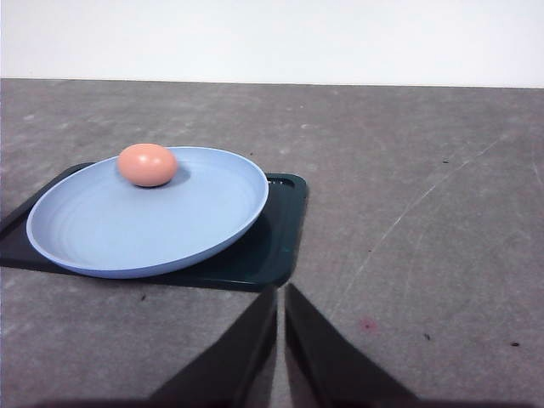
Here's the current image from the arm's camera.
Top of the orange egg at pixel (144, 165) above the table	4.8cm
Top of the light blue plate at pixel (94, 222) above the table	3.3cm
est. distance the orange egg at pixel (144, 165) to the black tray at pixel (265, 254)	15.2cm
